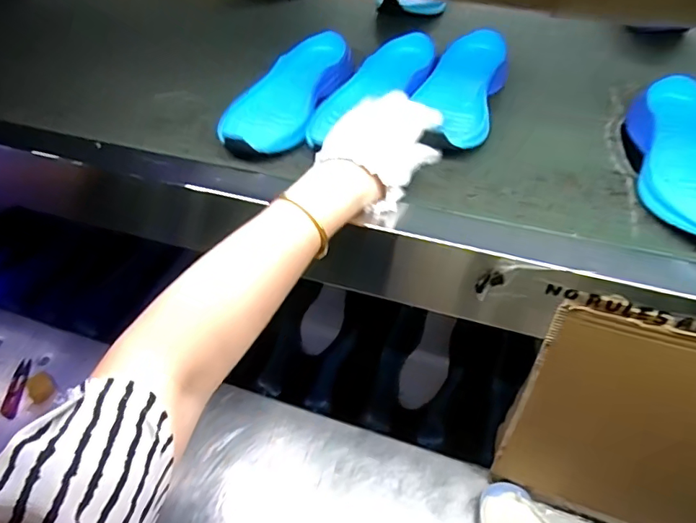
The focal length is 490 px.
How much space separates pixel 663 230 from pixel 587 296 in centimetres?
9.3

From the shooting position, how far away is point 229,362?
0.337 metres

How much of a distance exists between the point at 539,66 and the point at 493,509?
57.2 cm

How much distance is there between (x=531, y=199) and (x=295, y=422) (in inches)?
19.62

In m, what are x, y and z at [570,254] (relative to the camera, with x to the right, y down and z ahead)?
(0.183, -0.006, 0.409)

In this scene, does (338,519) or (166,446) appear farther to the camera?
(338,519)

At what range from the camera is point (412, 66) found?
0.565 m

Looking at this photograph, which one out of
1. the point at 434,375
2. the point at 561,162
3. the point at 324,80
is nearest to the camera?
the point at 561,162

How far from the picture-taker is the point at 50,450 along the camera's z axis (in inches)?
8.43

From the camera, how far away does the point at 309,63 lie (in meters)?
0.581

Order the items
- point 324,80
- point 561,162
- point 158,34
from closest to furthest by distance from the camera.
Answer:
point 561,162 → point 324,80 → point 158,34

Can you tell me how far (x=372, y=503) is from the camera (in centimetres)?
67.7

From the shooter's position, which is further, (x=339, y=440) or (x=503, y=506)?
(x=339, y=440)

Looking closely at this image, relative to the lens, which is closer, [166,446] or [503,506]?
[166,446]

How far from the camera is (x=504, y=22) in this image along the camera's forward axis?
0.703 meters

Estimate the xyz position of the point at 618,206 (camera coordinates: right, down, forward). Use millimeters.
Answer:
(243, -50, 447)

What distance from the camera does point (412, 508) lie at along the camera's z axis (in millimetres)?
671

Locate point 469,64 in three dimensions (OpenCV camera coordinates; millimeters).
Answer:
(139, -226, 567)

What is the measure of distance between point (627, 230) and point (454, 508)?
44.8 centimetres

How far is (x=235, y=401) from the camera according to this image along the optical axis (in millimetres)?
780

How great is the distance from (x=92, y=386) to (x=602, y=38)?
0.737 meters

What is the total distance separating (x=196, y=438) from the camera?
0.729 meters

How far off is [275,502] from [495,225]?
49.5 cm
